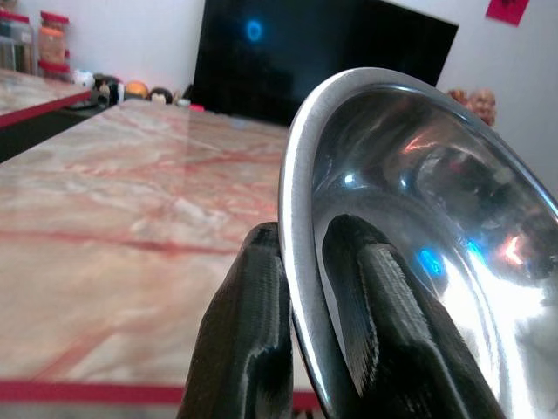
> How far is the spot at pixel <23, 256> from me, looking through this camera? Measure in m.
0.27
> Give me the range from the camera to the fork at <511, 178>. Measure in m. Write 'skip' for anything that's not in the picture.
skip
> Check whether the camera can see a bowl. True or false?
True
